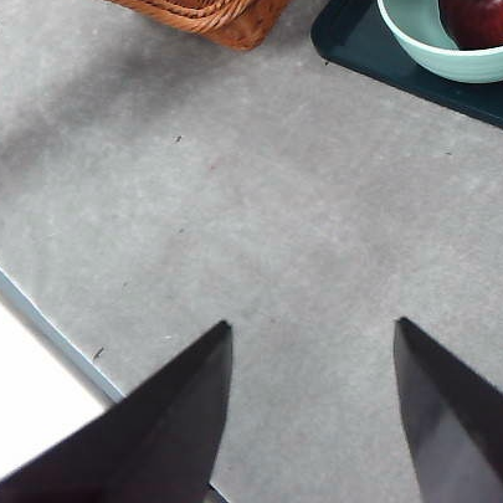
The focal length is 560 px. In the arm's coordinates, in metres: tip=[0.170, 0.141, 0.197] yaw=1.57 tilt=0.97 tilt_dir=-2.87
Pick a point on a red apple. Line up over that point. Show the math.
Red apple: at (494, 11)
Going straight down, the gripper lands at: (448, 449)
Error right in the image ≈ 0.061 m
Error up in the image ≈ 0.205 m
Image right, in the arm's axes = (cos(yaw), sin(yaw)) = (cos(1.57), sin(1.57)) = (0.001, 1.000)
Image up, in the arm's axes = (-sin(yaw), cos(yaw)) = (-1.000, 0.001)
Move = error right × image right + error up × image up = 0.061 × (0.001, 1.000) + 0.205 × (-1.000, 0.001) = (-0.205, 0.061) m
Target = tip + move = (0.170, 0.141) + (-0.205, 0.061) = (-0.035, 0.202) m
Distance to move = √((-0.205)² + 0.061²) = 0.214 m
Lined up before moving (within 0.02 m)? 0.214 ≥ 0.02, so no
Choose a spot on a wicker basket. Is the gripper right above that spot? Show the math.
Wicker basket: at (221, 6)
Going straight down, the gripper lands at: (448, 449)
Error right in the image ≈ -0.102 m
Error up in the image ≈ 0.263 m
Image right, in the arm's axes = (cos(yaw), sin(yaw)) = (cos(1.57), sin(1.57)) = (0.001, 1.000)
Image up, in the arm's axes = (-sin(yaw), cos(yaw)) = (-1.000, 0.001)
Move = error right × image right + error up × image up = -0.102 × (0.001, 1.000) + 0.263 × (-1.000, 0.001) = (-0.263, -0.102) m
Target = tip + move = (0.170, 0.141) + (-0.263, -0.102) = (-0.093, 0.039) m
Distance to move = √((-0.263)² + (-0.102)²) = 0.282 m
Lined up (within 0.02 m)? 0.282 ≥ 0.02, so no
